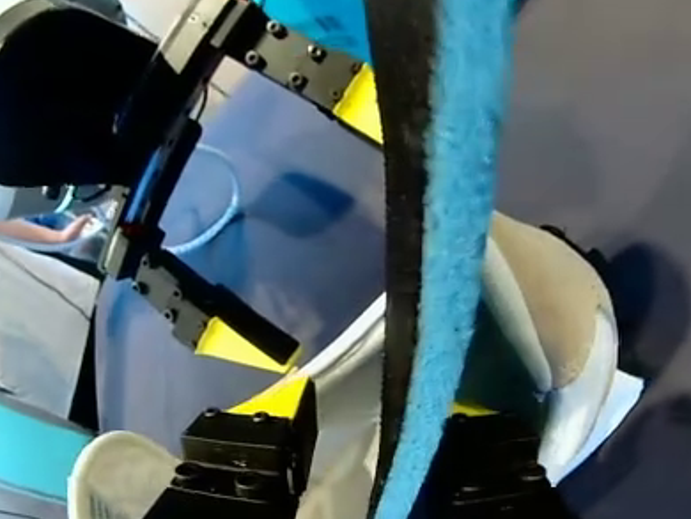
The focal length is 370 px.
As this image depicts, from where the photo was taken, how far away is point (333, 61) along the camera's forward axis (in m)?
0.111

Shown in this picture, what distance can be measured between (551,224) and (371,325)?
0.126m

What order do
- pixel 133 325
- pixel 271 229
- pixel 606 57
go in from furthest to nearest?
pixel 133 325 > pixel 271 229 > pixel 606 57

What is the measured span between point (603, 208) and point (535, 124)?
8.1 cm

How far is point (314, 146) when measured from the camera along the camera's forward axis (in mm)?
377

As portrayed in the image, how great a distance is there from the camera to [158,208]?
15.6 cm

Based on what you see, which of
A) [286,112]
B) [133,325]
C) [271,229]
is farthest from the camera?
[133,325]

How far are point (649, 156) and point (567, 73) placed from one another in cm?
9.8

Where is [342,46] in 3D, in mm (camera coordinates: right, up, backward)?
(-5, 217, -338)

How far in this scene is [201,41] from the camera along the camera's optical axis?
113 millimetres

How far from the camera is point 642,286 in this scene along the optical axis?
13.7cm

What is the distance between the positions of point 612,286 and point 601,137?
96 millimetres

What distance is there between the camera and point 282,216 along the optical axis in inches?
13.96

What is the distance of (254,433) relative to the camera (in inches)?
3.12

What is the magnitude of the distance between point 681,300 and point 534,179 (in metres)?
0.113

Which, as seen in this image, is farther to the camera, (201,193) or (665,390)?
(201,193)

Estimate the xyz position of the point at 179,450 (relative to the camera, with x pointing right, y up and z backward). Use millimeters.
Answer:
(-164, -190, -308)

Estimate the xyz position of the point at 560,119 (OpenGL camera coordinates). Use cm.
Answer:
(14.0, 9.0, -20.2)

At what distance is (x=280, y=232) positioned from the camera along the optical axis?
1.130 feet

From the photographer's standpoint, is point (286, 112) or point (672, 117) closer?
point (672, 117)

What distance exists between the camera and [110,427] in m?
0.437

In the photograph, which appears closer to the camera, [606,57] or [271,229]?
[606,57]

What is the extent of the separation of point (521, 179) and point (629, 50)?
0.474 ft
